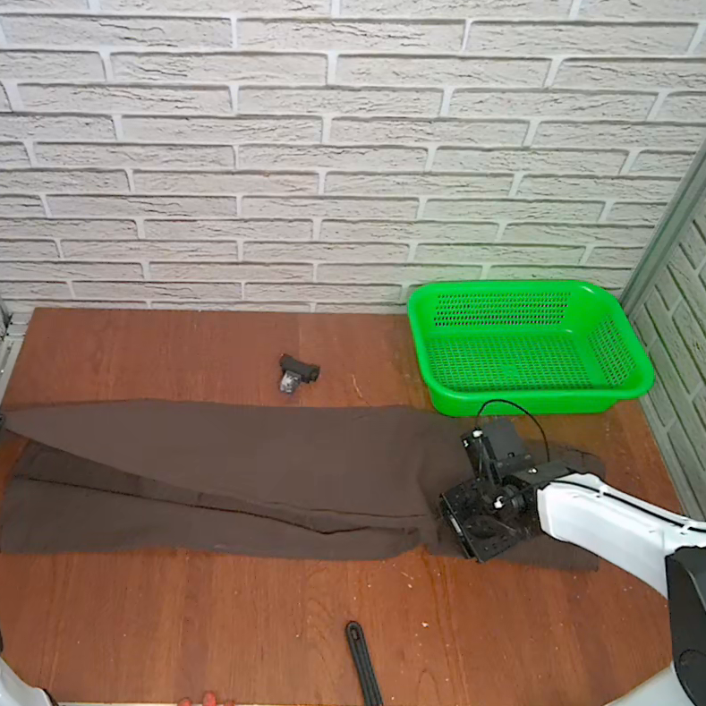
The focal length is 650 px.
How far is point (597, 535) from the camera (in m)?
0.604
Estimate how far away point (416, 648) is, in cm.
86.4
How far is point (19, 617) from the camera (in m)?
0.876
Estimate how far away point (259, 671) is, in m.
0.837
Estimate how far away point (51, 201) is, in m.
1.091
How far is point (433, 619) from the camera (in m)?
0.887
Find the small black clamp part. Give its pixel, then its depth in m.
(293, 372), 1.137 m
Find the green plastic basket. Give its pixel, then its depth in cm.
(557, 346), 121.9 cm
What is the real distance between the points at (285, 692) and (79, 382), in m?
0.629
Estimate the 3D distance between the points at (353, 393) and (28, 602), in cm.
60.7
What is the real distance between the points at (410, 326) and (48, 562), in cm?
68.7
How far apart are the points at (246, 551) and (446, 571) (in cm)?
28.9
